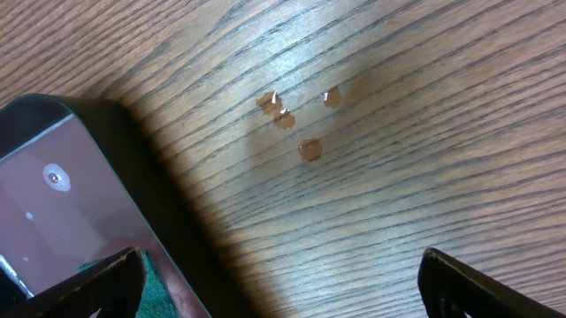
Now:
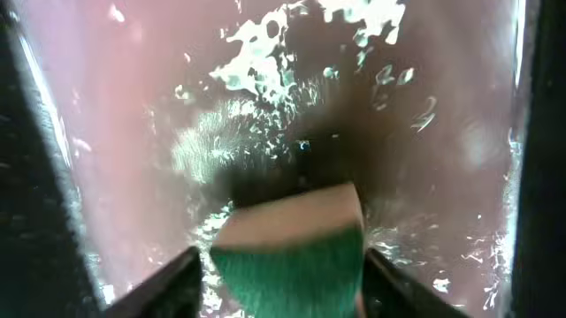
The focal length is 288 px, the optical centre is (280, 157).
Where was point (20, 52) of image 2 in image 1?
out of view
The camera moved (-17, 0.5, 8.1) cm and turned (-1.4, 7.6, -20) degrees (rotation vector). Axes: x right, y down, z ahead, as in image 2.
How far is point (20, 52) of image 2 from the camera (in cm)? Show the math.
In image 1: out of view, so can't triangulate
Depth ≈ 10.4 cm
